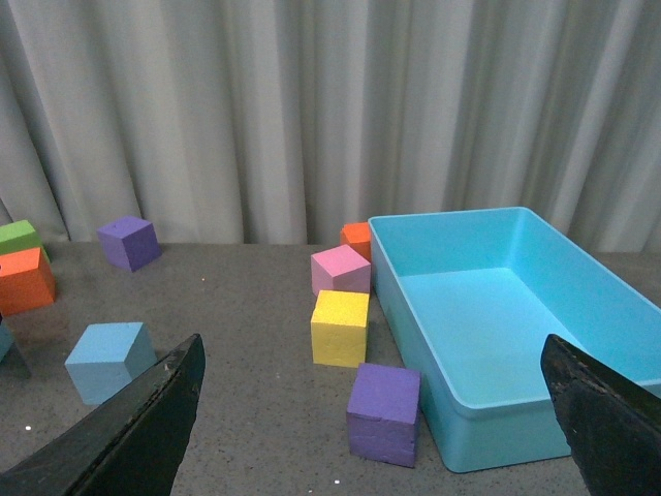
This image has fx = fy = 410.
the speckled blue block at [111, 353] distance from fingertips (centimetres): 38
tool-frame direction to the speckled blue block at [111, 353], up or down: down
